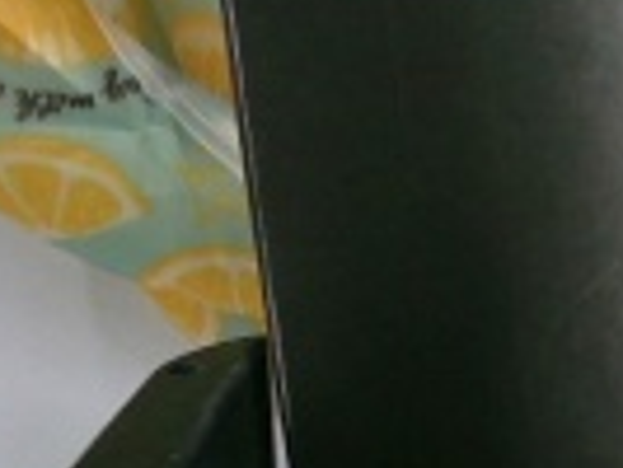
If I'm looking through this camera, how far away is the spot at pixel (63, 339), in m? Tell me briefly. That's 0.221 m.
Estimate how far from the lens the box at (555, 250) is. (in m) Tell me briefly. 0.079 m from the camera.
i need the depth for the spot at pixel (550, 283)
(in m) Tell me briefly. The spot at pixel (550, 283) sits about 0.079 m away.
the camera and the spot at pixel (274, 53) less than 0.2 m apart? Yep.
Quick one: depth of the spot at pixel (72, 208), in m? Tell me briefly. 0.155 m, roughly.
